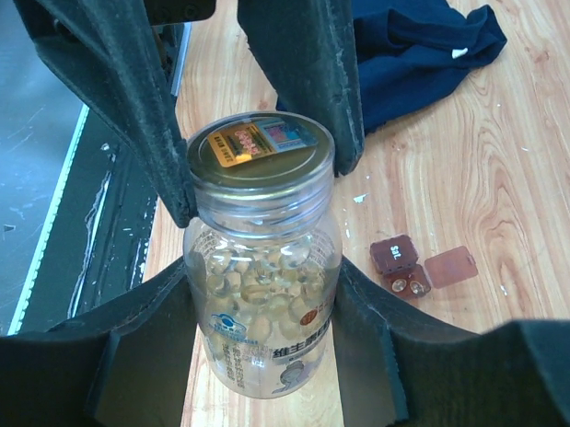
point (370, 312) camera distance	8 centimetres
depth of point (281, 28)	10 centimetres
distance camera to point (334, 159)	10 centimetres
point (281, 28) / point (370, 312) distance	8 centimetres
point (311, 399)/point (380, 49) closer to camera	point (311, 399)
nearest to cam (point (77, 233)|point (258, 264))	point (258, 264)
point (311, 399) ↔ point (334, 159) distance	27 centimetres
